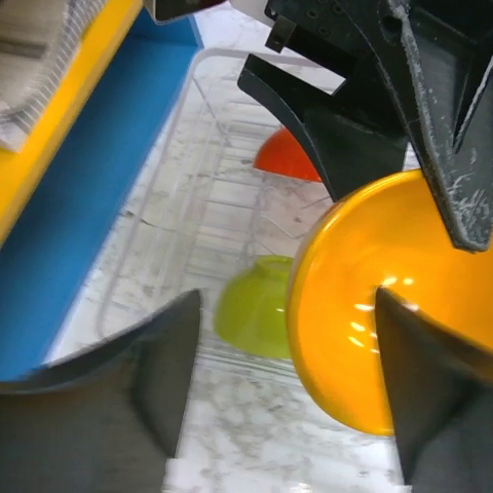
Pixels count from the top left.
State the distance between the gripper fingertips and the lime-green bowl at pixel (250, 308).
around 0.170 meters
